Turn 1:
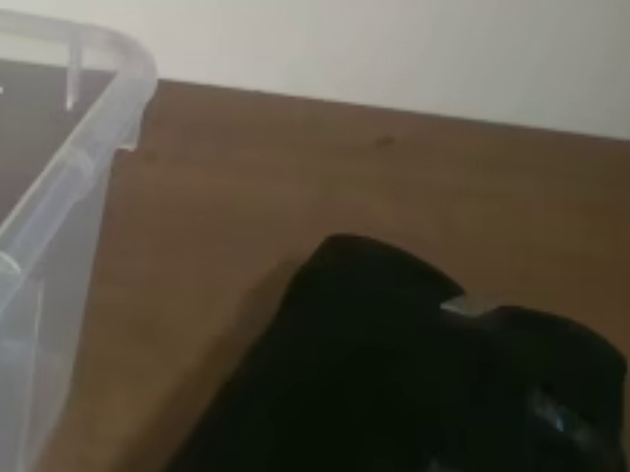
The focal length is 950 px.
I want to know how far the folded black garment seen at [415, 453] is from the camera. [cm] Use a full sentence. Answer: The distance from the camera to the folded black garment seen at [415, 453] is 29.8 centimetres.
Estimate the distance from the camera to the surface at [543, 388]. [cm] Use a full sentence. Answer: In camera coordinates, the surface at [543, 388] has a depth of 32.9 centimetres.
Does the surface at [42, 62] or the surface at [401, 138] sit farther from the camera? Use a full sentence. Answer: Of the surface at [42, 62] and the surface at [401, 138], the one with the larger depth is the surface at [401, 138].
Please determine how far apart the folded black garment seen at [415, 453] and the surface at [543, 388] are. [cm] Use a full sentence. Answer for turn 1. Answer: The segment joining the folded black garment seen at [415, 453] and the surface at [543, 388] has a length of 5.6 centimetres.
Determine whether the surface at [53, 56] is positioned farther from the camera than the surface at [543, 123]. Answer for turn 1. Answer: Nope.
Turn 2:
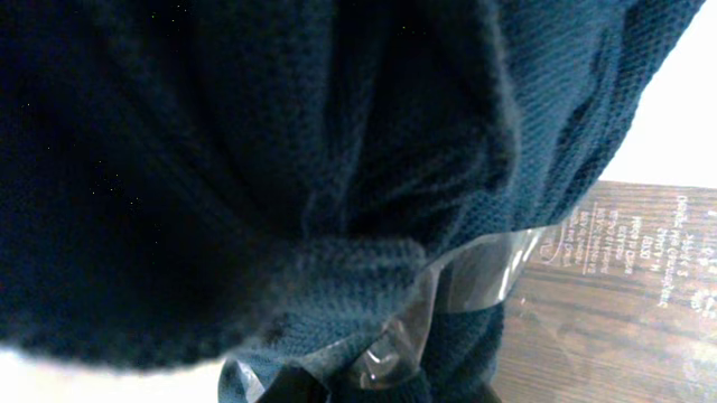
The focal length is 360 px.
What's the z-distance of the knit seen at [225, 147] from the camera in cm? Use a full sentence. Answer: From where the picture was taken, the knit seen at [225, 147] is about 6.7 centimetres away.
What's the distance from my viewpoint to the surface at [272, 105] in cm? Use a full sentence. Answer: By my estimate, the surface at [272, 105] is 6.4 centimetres from the camera.
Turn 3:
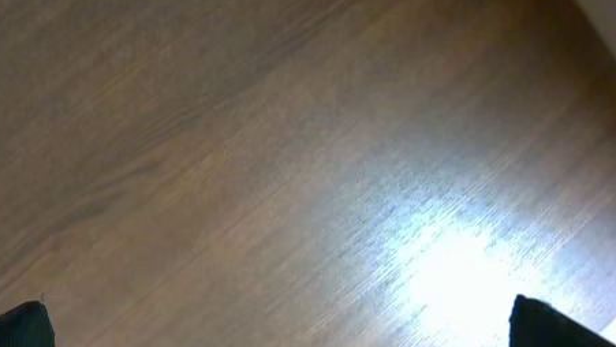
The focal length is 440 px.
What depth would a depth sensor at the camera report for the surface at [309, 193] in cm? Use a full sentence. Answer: The distance between the lens and the surface at [309, 193] is 36.6 centimetres.
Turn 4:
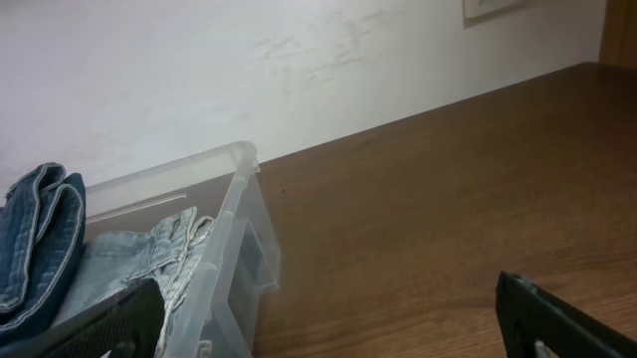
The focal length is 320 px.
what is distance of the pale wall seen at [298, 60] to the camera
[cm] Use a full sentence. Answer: In camera coordinates, the pale wall seen at [298, 60] has a depth of 56.3 centimetres.
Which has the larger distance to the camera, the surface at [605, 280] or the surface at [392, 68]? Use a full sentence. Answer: As for the surface at [605, 280] and the surface at [392, 68], the farther away is the surface at [392, 68].
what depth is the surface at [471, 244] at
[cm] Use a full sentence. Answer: From the viewpoint of this photo, the surface at [471, 244] is 31.6 centimetres away.
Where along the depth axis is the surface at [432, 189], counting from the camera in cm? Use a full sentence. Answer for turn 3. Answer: The surface at [432, 189] appears at a camera distance of 39.2 centimetres.
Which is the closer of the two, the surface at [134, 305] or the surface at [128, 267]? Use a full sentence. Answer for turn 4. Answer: For the surface at [134, 305] versus the surface at [128, 267], closer to the camera is the surface at [134, 305].
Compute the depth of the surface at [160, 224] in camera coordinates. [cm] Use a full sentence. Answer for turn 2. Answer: The surface at [160, 224] lies at roughly 6.7 centimetres from the camera.
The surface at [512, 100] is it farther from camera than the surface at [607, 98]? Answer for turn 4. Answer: Yep.
